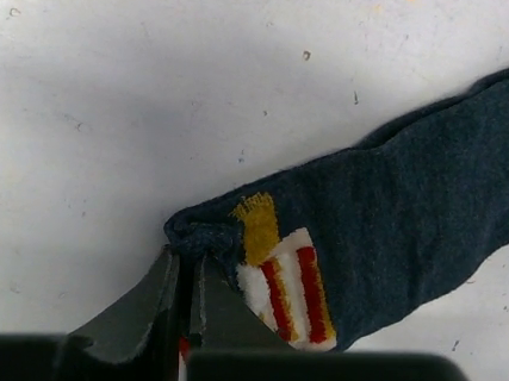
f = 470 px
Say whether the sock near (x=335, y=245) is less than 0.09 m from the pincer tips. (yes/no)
yes
